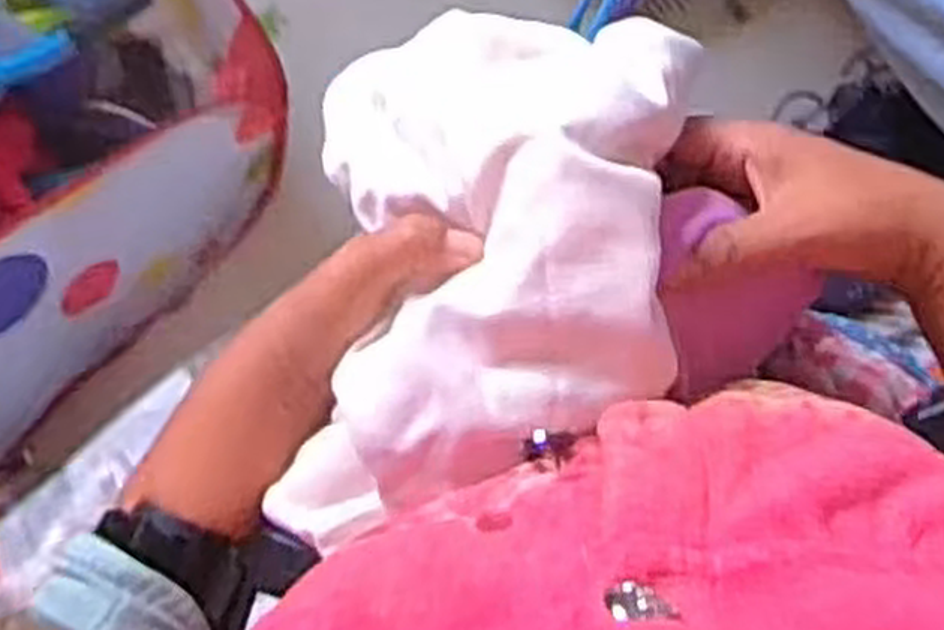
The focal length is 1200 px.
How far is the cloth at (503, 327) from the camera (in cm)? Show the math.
Endpoints: (460, 8), (460, 485)
Physical size ≈ 18.9 cm
Size in the image = 485 - 8 = 477 px
Distance from the camera = focal length * physical size / size in the image = 1200 * 18.9 / 477 = 47.5 cm
